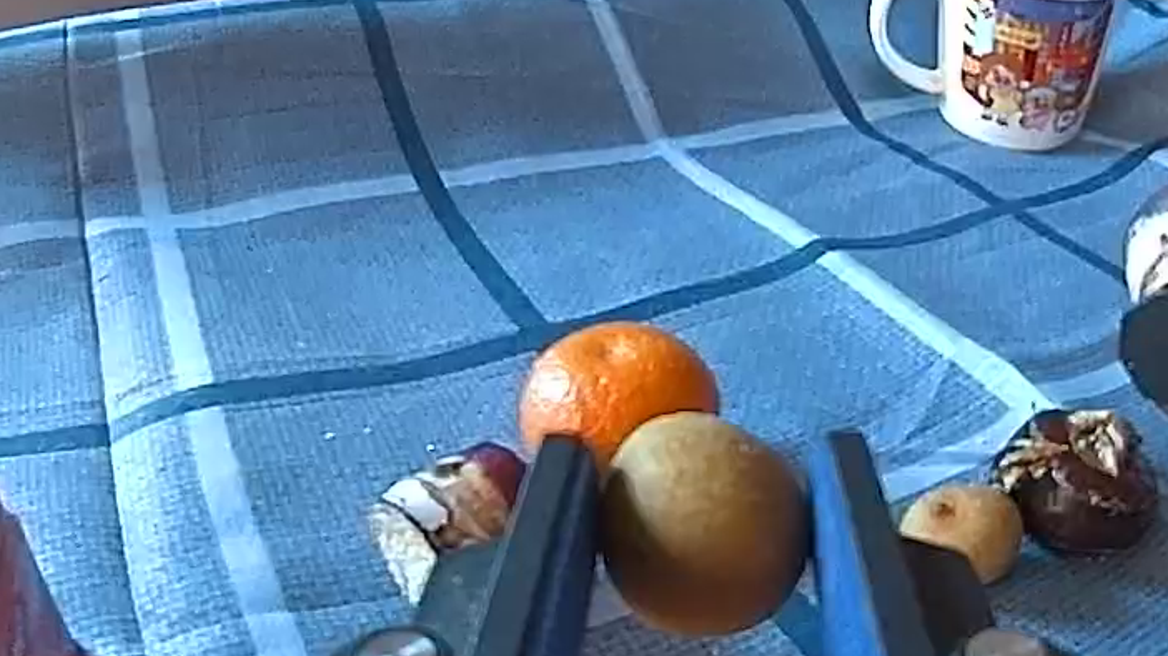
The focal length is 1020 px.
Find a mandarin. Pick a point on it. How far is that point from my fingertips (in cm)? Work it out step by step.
Where the fingertips would meet: at (697, 471), depth ≈ 13.1 cm
Mandarin: at (621, 390), depth ≈ 23.2 cm
Forward = object depth - fingertip depth = 23.2 - 13.1 = 10.1 cm
Right of the fingertips ≈ -1.8 cm
Down from the fingertips ≈ 0.8 cm
Distance = sqrt(forward^2 + right^2 + down^2) = sqrt(10.1^2 + (-1.8)^2 + 0.8^2) = 10.3 cm
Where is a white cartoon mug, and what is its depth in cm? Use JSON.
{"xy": [1020, 49], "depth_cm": 44.4}
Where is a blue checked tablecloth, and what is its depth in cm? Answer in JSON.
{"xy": [330, 198], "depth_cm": 35.6}
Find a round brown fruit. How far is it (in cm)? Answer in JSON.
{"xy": [704, 523], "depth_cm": 11.2}
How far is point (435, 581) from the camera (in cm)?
9.3
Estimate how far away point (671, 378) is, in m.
0.237
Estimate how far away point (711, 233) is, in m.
0.368
